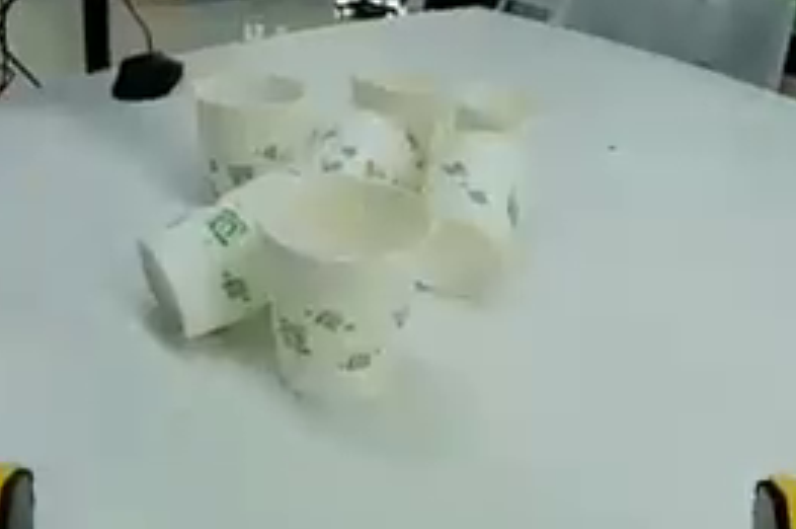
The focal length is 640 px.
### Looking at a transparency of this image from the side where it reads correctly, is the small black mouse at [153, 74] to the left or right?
Left.

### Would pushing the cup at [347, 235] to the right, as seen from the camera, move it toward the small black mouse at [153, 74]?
No.

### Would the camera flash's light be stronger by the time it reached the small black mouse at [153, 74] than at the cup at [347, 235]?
No.

